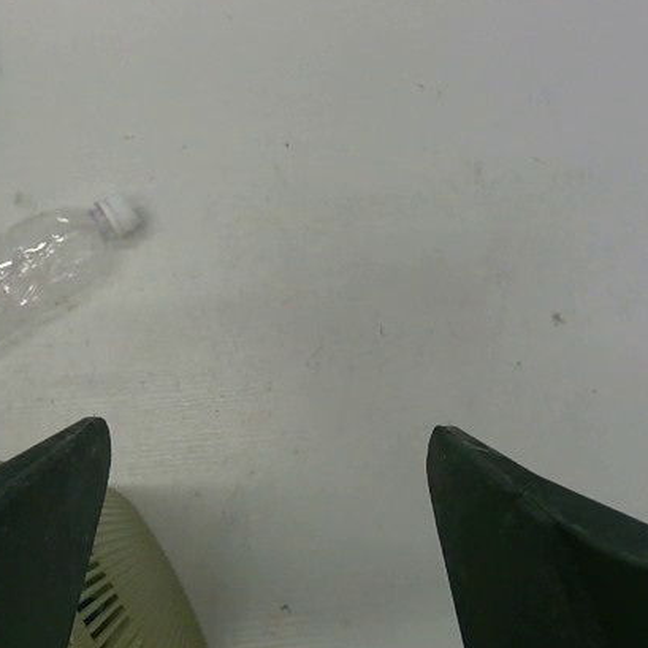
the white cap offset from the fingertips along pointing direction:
31.0 cm
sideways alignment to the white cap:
left: 12.1 cm
